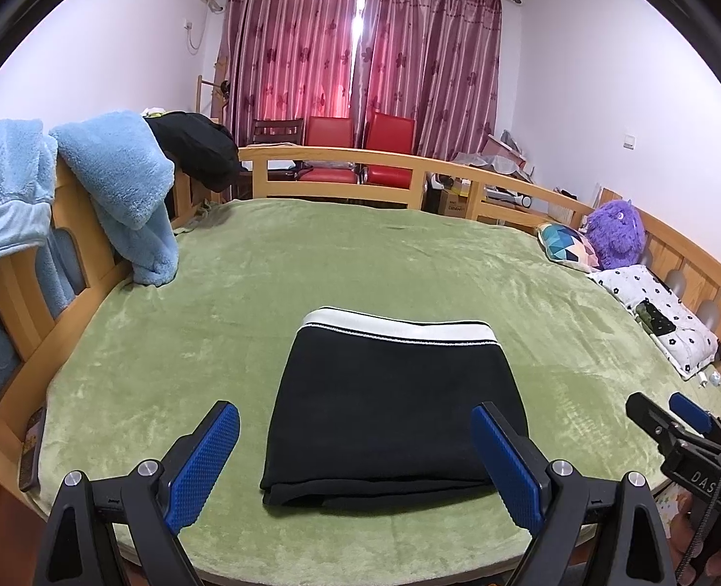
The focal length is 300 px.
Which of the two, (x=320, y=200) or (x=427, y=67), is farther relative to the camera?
(x=427, y=67)

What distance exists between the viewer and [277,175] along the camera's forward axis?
5.870 feet

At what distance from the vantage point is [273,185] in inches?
47.08

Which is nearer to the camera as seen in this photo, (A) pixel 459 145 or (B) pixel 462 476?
(B) pixel 462 476

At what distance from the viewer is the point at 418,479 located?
28.1cm

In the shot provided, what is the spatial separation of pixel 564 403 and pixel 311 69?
2626 millimetres

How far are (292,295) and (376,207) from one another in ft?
2.575

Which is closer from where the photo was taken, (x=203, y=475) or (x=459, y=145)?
(x=203, y=475)

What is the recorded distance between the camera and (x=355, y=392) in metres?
0.363

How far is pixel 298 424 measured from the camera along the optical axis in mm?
318

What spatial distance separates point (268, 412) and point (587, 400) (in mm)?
583

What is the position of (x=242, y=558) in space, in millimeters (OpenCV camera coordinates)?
(-121, 271, 201)

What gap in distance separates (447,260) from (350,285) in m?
0.362

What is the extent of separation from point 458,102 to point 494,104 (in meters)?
0.368

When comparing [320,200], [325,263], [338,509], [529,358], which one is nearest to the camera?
[338,509]

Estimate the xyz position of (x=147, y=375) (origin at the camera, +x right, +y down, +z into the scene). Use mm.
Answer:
(-352, 128, 393)

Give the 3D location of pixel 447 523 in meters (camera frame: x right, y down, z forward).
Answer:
(0.104, 0.263, 0.262)

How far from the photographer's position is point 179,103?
148.5cm

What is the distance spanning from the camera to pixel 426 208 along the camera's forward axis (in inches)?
84.27

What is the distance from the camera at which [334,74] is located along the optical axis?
6.476 ft

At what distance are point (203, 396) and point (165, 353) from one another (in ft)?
0.433

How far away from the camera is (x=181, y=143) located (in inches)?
27.50

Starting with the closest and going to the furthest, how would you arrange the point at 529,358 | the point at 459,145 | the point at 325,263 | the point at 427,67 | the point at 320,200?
the point at 529,358
the point at 325,263
the point at 320,200
the point at 427,67
the point at 459,145
